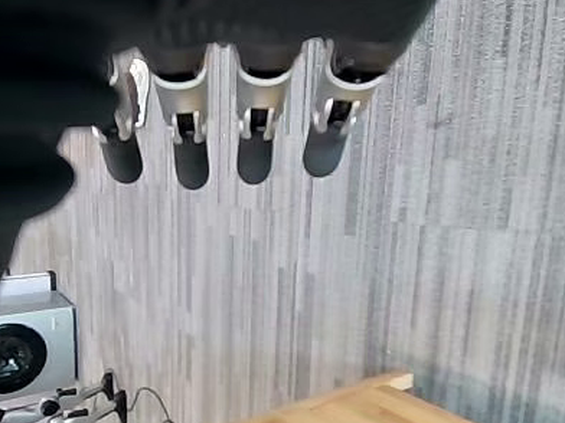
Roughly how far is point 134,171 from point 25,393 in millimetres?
2239

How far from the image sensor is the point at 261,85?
137 mm

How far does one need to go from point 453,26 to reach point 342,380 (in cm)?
62.7

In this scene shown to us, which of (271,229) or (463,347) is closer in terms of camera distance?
(463,347)

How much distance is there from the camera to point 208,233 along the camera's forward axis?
3.998ft

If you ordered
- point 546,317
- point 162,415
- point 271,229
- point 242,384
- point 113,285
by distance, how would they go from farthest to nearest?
point 113,285 > point 162,415 > point 242,384 > point 271,229 > point 546,317

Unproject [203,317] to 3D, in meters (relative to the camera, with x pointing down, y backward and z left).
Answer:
(0.303, -1.264, 0.222)

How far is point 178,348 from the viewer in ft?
4.558

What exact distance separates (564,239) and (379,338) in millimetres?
324

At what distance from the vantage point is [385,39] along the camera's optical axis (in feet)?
0.277

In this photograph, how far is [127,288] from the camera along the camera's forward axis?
1.654 meters

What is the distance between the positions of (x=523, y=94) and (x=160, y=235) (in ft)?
3.467

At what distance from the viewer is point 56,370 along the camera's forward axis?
197.6 centimetres

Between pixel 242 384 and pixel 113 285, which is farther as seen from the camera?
pixel 113 285

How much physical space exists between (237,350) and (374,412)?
57.9cm

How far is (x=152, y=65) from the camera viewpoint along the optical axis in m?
0.122

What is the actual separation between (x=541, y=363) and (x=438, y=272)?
173 millimetres

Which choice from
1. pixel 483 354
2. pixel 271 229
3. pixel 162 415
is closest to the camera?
pixel 483 354

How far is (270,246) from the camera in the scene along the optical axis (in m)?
1.038

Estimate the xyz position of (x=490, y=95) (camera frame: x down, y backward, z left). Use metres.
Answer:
(-0.152, -0.687, -0.270)

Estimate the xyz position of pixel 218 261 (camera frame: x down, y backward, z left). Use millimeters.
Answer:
(132, -1196, 170)

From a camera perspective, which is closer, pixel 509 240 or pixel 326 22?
pixel 326 22

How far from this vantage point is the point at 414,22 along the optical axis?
0.082 m
